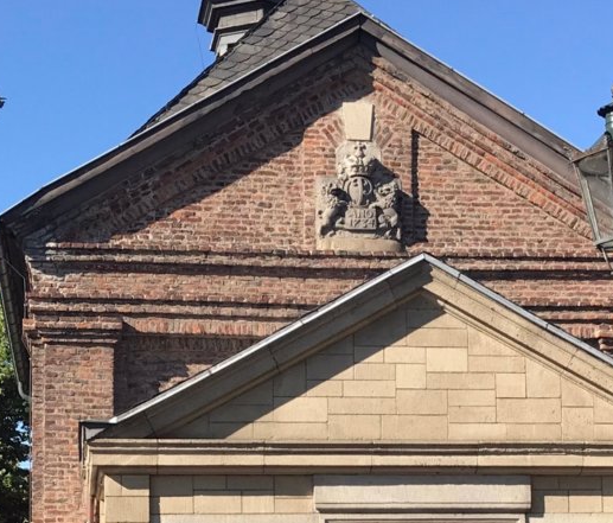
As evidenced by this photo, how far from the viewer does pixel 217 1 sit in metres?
28.0

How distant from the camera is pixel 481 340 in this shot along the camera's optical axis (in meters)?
13.5

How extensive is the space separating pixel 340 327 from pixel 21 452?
21527 millimetres

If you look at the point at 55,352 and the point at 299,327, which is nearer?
the point at 299,327

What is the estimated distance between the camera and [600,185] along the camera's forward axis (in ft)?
30.3

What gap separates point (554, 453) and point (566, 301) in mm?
4876

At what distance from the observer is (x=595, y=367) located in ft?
43.9

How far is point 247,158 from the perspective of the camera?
17.6 m

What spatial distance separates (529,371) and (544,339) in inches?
13.7

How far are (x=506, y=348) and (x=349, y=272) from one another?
421 centimetres

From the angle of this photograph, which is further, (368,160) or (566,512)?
(368,160)

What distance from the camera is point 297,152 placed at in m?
17.8

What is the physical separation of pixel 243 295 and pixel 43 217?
99.8 inches

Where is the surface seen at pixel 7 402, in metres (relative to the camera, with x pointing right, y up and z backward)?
(-7.09, -3.36, -33.87)

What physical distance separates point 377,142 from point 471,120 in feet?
4.06

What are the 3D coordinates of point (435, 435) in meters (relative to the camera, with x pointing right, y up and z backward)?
(1.21, -1.63, -13.20)

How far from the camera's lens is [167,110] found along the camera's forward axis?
19311mm

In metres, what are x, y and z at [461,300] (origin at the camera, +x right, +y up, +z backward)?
(1.47, -0.37, -13.41)

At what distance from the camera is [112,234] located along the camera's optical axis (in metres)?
17.2

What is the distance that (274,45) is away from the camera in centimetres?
1980

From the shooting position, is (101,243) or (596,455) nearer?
(596,455)
